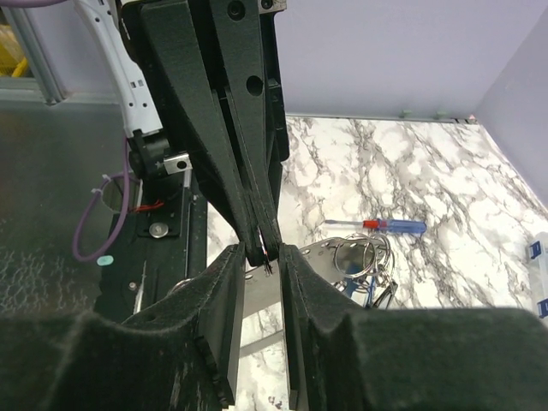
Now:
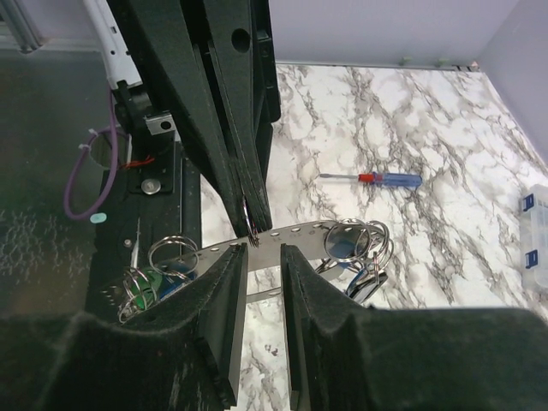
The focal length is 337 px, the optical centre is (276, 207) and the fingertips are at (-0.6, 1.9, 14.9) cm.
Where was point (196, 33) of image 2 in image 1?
[215, 81]
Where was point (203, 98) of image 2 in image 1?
[220, 136]
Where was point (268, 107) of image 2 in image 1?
[278, 147]
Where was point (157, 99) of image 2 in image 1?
[175, 140]
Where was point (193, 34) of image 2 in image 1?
[212, 81]
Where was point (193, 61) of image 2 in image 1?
[211, 103]
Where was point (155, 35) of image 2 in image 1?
[178, 82]
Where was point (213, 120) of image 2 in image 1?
[229, 155]
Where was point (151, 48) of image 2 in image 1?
[174, 93]
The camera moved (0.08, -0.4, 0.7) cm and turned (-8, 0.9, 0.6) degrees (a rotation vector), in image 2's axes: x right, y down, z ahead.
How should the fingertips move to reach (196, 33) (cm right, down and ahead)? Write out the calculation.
Same point in image 1: (215, 81)
Lens distortion: small
Without the rotation = (215, 81) rotated by (8, -0.9, -0.6) degrees = (204, 24)
Shift in y = 24 - 33 = -9 px, too small to triangulate
Estimated depth ~ 13.8 cm
Right of the camera = (x - centre x) * depth / focal length = (196 - 276) * 13.8 / 337 = -3.3 cm
Down from the camera = (y - centre y) * depth / focal length = (33 - 207) * 13.8 / 337 = -7.1 cm
From the fingertips = (right, down, depth) - fingertips = (-3.3, -7.1, 13.8) - (-0.6, 1.9, 14.9) = (-2.7, -9.0, -1.1) cm
Between the fingers? no
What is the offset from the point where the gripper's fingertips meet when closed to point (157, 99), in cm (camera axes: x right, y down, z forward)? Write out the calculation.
Same point in image 1: (175, 140)
Lens distortion: small
Without the rotation = (175, 140) rotated by (8, -0.9, -0.6) degrees = (164, 90)
Shift in y = 90 - 99 = -9 px, too small to triangulate
Estimated depth ~ 18.5 cm
Right of the camera = (x - centre x) * depth / focal length = (157 - 276) * 18.5 / 337 = -6.5 cm
Down from the camera = (y - centre y) * depth / focal length = (99 - 207) * 18.5 / 337 = -5.9 cm
From the fingertips = (right, down, depth) - fingertips = (-6.5, -5.9, 18.5) - (-0.6, 1.9, 14.9) = (-5.9, -7.8, 3.6) cm
Between the fingers? no
